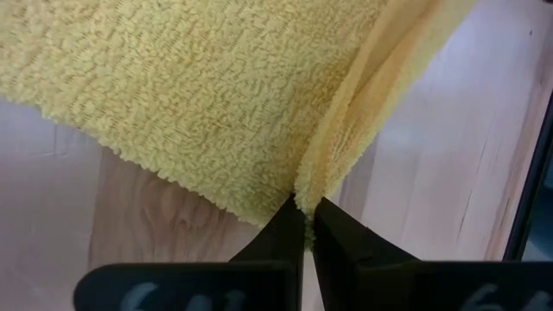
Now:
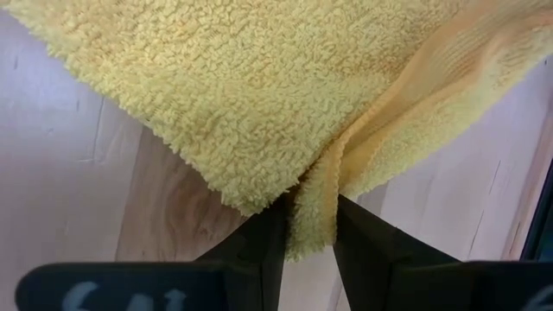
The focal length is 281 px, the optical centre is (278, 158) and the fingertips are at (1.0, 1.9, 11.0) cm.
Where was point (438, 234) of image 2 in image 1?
[425, 224]
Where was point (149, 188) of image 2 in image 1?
[120, 181]
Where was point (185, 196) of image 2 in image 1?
[159, 187]
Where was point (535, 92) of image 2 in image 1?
[522, 61]
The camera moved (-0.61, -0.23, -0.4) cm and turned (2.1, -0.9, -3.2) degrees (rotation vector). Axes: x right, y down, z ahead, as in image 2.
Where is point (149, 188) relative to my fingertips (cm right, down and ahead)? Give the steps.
In image 1: (120, 181)
Lens distortion: small
With the camera's turn undone = (120, 181) rotated by (-2.1, 0.9, 3.2) degrees = (124, 182)
Shift in x = 124 - 149 = -25 px
Pixels from centre = 124 - 278 = -154 px
Depth = (focal length × move right - pixels from centre × move ahead) / shift = (281 × (-0.61) - (-154) × (-0.4)) / (-25) = (-171.41 - 61.6) / (-25) = -233.01 / (-25) = 9.3 cm
Right of the camera = (x - centre x) × depth / focal length = (149 - 278) × 9.3 / 281 = -4.3 cm
Down from the camera = (y - centre y) × depth / focal length = (188 - 158) × 9.3 / 281 = 1.0 cm
Offset = (right, down, depth) - fingertips = (-4.3, 1.0, 9.3) - (1.0, 1.9, 11.0) = (-5.3, -0.9, -1.7) cm
Between the fingers? no
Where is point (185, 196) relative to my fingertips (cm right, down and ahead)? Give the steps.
In image 1: (159, 187)
Lens distortion: small
With the camera's turn undone = (159, 187) rotated by (-2.1, 0.9, 3.2) degrees = (162, 191)
Shift in x = 162 - 185 = -23 px
Pixels from centre = 162 - 278 = -116 px
Depth = (focal length × move right - pixels from centre × move ahead) / shift = (281 × (-0.61) - (-116) × (-0.4)) / (-23) = (-171.41 - 46.4) / (-23) = -217.81 / (-23) = 9.5 cm
Right of the camera = (x - centre x) × depth / focal length = (185 - 278) × 9.5 / 281 = -3.1 cm
Down from the camera = (y - centre y) × depth / focal length = (196 - 158) × 9.5 / 281 = 1.3 cm
Offset = (right, down, depth) - fingertips = (-3.1, 1.3, 9.5) - (1.0, 1.9, 11.0) = (-4.1, -0.6, -1.5) cm
Between the fingers? maybe
